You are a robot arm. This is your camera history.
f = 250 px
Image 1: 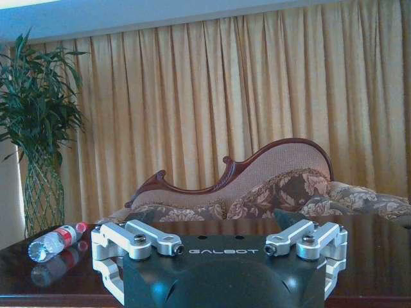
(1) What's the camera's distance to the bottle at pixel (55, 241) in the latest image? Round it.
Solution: 0.7 m
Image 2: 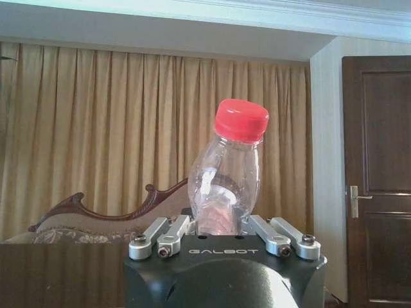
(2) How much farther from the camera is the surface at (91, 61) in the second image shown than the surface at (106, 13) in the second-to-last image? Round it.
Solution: 0.5 m
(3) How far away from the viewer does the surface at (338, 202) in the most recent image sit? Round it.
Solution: 2.0 m
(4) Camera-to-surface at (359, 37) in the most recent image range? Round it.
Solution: 2.1 m
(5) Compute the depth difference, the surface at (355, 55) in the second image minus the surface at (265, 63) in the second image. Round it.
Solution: -0.8 m
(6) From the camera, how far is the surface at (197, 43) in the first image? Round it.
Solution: 2.6 m
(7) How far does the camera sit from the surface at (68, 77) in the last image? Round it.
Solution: 2.6 m
